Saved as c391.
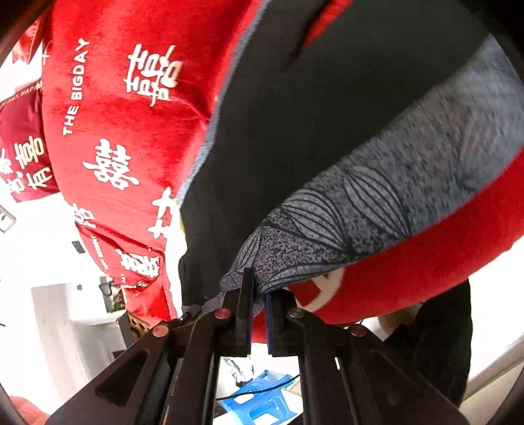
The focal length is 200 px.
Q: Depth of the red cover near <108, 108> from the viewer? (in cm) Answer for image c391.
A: Around 35.9 cm.
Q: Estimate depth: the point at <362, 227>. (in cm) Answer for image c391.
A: Around 7.6 cm.
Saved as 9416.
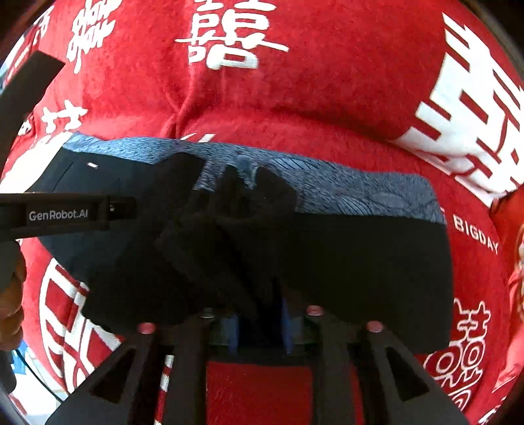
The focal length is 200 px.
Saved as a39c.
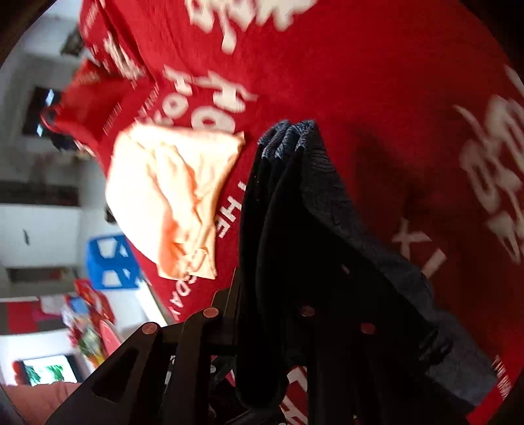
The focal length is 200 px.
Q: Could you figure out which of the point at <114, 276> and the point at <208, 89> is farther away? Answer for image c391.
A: The point at <114, 276>.
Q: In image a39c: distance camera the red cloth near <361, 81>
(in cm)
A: Around 16.9 cm.
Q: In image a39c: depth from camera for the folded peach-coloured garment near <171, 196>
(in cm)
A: Around 37.2 cm.
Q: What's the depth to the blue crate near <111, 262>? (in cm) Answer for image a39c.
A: Around 108.2 cm.
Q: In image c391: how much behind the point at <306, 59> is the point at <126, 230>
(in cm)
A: Around 66.9 cm.
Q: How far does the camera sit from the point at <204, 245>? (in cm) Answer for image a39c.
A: Around 34.7 cm.
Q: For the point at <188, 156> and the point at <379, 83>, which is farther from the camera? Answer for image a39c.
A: The point at <188, 156>.
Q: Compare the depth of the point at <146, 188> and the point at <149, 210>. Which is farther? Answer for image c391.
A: The point at <149, 210>.
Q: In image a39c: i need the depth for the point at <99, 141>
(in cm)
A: Around 68.3 cm.
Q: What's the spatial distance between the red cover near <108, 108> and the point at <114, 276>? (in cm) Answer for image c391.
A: Around 137.2 cm.
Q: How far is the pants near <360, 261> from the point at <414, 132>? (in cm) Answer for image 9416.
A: Around 24.0 cm.
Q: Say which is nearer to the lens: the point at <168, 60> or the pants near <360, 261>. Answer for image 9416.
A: The pants near <360, 261>.
